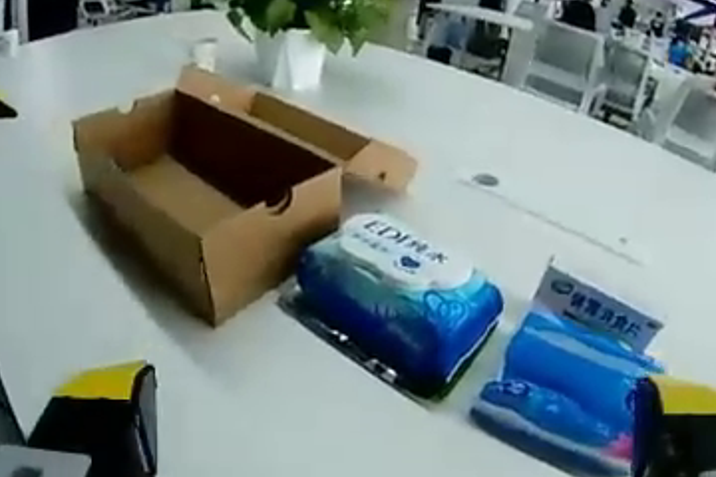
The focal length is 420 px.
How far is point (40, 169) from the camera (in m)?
0.42
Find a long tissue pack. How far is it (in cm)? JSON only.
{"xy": [410, 305], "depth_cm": 27.7}
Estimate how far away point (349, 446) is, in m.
0.23
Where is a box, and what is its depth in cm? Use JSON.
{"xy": [215, 189], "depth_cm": 45.7}
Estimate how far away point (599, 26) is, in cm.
235.1
